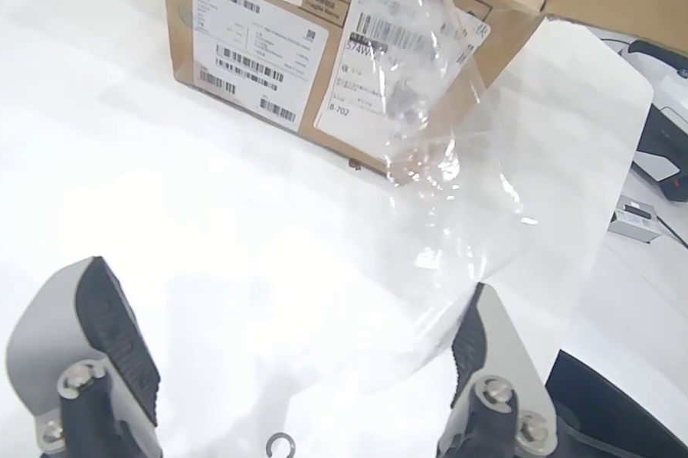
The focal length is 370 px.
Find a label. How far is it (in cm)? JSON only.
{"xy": [258, 54], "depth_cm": 28.1}
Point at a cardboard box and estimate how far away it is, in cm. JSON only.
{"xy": [265, 1], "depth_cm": 24.3}
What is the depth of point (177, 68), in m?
0.319
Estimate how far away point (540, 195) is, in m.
0.381
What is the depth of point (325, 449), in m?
0.238
